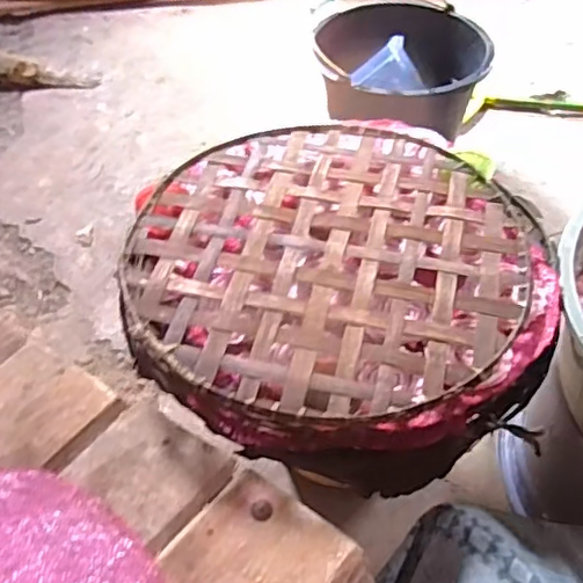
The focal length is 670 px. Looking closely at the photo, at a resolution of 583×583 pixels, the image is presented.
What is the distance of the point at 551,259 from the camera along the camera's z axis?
2.190 ft

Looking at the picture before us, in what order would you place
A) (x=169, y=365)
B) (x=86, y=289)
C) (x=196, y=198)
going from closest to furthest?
(x=169, y=365)
(x=196, y=198)
(x=86, y=289)

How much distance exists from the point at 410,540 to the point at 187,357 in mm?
252

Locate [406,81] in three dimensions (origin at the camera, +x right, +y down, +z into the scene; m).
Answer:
(0.219, -0.395, 1.263)

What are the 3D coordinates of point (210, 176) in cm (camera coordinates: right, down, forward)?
(-8.4, -12.2, 73.4)

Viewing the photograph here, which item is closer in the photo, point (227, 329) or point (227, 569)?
point (227, 569)

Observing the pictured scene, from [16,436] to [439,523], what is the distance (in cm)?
37.1

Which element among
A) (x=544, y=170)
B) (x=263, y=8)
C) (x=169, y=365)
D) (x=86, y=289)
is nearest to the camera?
(x=169, y=365)

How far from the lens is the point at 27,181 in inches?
54.46

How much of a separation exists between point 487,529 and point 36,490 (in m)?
0.373

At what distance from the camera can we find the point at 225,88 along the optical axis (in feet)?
5.132

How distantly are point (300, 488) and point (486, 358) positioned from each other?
42.4 centimetres

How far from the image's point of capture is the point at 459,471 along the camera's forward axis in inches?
35.47

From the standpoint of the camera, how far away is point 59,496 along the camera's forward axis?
0.559 metres

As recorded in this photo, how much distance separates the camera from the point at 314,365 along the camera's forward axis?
22.29 inches

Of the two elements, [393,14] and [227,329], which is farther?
[393,14]

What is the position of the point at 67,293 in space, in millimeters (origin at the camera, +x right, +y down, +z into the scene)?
(-372, 5, 1173)

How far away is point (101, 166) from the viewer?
4.523ft

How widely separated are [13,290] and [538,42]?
137.5 centimetres

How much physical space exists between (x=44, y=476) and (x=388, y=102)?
88.1 cm

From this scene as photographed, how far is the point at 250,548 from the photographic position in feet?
1.694

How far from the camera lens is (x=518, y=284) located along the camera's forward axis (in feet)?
2.047

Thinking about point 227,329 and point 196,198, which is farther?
point 196,198
